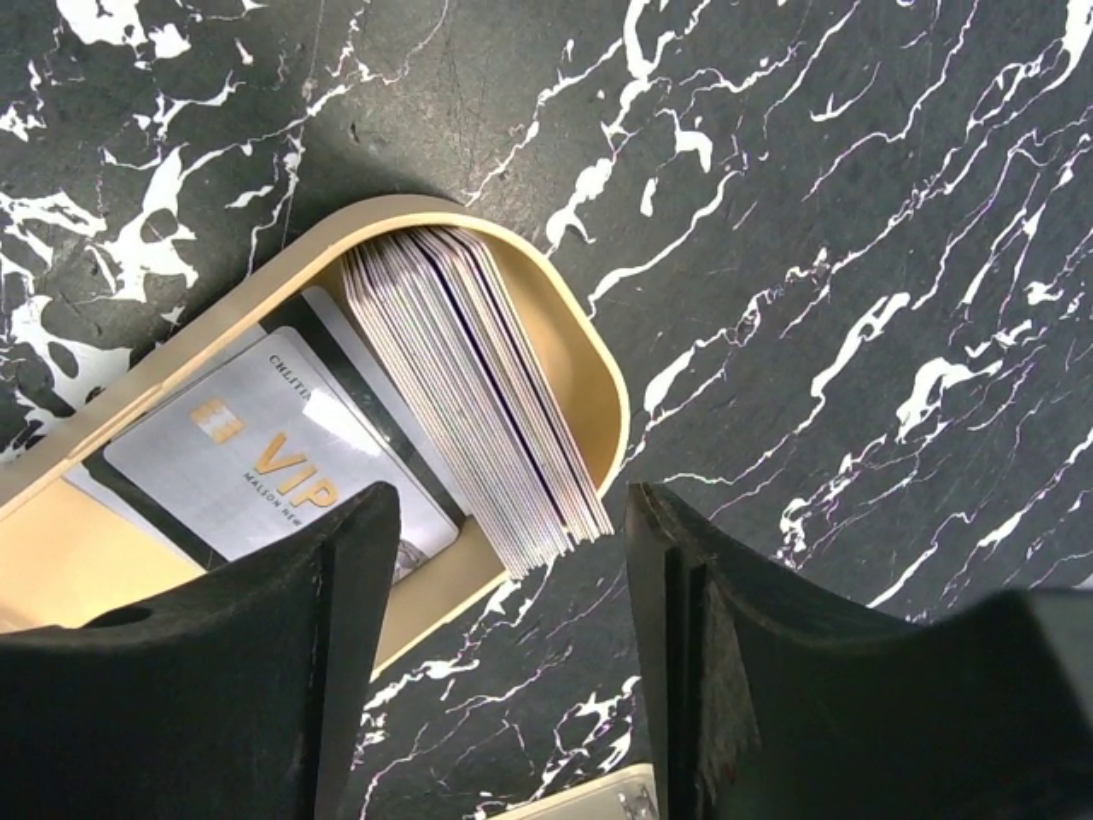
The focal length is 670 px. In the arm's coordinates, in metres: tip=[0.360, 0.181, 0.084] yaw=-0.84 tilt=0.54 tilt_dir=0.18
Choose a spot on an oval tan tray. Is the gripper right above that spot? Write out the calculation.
Oval tan tray: at (77, 562)
Where the gripper would land: (498, 469)
Error right in the image ≈ -0.110 m
Error up in the image ≈ -0.041 m
Image right, in the arm's axes = (cos(yaw), sin(yaw)) = (cos(-0.84), sin(-0.84)) = (0.667, -0.745)
Image up, in the arm's axes = (-sin(yaw), cos(yaw)) = (0.745, 0.667)
Move = error right × image right + error up × image up = -0.110 × (0.667, -0.745) + (-0.041) × (0.745, 0.667) = (-0.104, 0.055) m
Target = tip + move = (0.360, 0.181) + (-0.104, 0.055) = (0.256, 0.236) m
Length of the move = √((-0.104)² + 0.055²) = 0.118 m
Lined up (within 0.02 m)? 0.118 ≥ 0.02, so no
